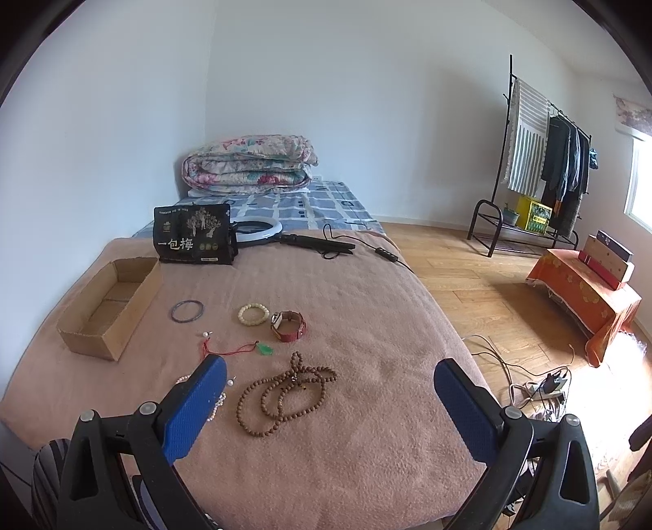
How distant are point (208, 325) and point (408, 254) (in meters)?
1.341

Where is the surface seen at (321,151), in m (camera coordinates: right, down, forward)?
(-0.044, -0.937, 1.606)

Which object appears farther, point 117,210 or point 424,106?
point 424,106

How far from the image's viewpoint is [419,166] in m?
1.727

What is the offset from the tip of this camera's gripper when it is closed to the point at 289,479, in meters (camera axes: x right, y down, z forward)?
(-0.044, 0.184, 0.088)

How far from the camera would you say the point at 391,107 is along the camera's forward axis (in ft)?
4.769

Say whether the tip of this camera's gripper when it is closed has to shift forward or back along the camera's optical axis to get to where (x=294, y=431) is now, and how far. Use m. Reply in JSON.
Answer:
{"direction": "forward", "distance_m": 0.143}

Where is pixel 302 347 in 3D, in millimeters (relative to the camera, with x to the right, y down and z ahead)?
(-40, 103, 395)

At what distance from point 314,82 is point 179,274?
1.577m

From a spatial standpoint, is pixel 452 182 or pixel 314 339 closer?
pixel 314 339

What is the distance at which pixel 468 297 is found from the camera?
1145 millimetres

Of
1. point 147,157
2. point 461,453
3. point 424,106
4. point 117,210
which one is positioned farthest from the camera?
point 424,106

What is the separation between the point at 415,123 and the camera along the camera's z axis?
60.14 inches

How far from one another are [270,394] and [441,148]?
206.1cm

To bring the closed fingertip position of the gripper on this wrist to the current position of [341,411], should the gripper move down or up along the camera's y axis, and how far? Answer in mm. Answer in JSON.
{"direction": "down", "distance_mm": 133}

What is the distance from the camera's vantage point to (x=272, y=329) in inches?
16.50

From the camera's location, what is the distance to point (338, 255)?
0.678m

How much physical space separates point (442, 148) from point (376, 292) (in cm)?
175.7

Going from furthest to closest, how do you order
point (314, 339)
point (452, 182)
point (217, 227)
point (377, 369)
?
point (452, 182) → point (217, 227) → point (314, 339) → point (377, 369)

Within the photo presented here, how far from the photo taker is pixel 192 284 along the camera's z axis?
511 millimetres

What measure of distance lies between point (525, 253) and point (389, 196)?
4.544 feet

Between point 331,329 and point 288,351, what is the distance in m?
0.088

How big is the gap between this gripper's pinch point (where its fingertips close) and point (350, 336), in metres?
0.300

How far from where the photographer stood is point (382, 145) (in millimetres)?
1621

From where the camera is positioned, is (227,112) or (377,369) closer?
(377,369)

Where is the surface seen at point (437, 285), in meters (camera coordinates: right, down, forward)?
(0.571, 0.009, 1.226)

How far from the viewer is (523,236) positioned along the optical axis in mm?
1890
